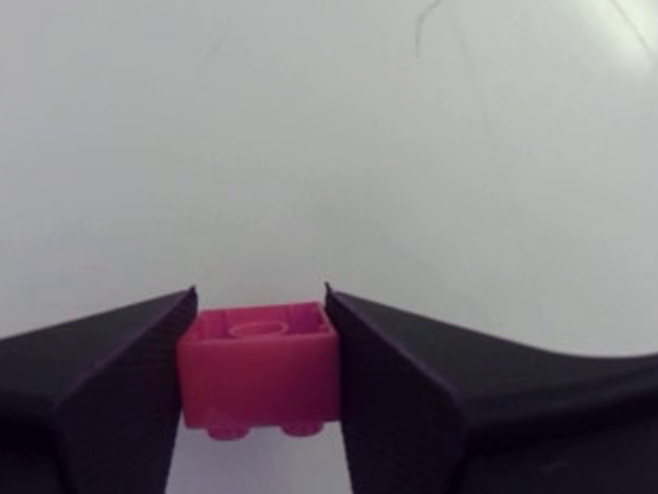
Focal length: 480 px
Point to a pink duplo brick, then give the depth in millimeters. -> (260,375), 91 millimetres
